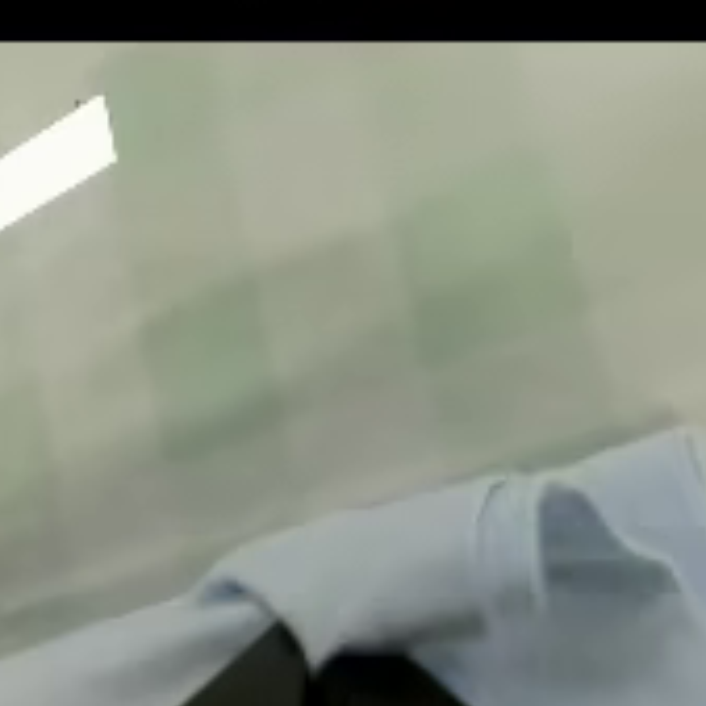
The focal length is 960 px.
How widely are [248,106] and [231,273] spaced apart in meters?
0.046

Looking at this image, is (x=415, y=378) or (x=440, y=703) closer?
(x=440, y=703)

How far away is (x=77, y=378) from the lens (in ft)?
0.927

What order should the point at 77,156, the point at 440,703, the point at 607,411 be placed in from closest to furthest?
1. the point at 440,703
2. the point at 607,411
3. the point at 77,156

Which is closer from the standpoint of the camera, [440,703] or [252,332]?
[440,703]

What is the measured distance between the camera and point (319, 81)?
0.257m

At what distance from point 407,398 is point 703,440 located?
6.8 centimetres

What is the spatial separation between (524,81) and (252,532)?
0.421 feet

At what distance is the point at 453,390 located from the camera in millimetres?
227

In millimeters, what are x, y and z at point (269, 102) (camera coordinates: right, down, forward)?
(-23, -67, 264)

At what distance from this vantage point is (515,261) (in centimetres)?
22.5

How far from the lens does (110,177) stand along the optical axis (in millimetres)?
287

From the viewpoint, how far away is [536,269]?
0.222 m

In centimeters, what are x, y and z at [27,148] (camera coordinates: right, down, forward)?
(-10.2, -6.4, 30.3)

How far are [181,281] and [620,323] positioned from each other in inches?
4.77

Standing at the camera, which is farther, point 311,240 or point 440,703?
point 311,240

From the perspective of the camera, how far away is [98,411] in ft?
0.909

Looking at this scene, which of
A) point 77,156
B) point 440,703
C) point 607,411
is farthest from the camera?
point 77,156

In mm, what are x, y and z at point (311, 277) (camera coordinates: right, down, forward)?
(-11, -19, 250)

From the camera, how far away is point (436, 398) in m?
0.228

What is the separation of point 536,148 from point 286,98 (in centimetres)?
7.2

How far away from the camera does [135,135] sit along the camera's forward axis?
0.934ft

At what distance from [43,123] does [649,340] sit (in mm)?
198
